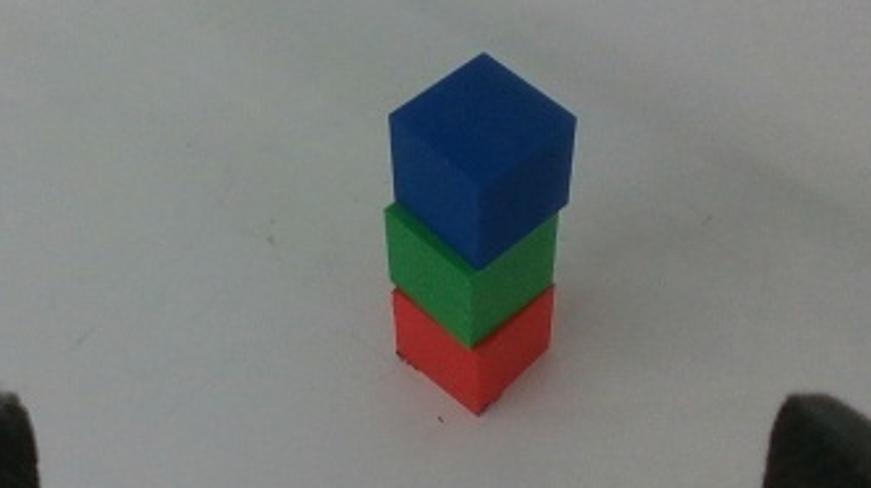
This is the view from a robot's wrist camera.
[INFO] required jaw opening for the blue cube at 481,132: 7 centimetres
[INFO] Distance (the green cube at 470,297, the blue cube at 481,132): 7 centimetres
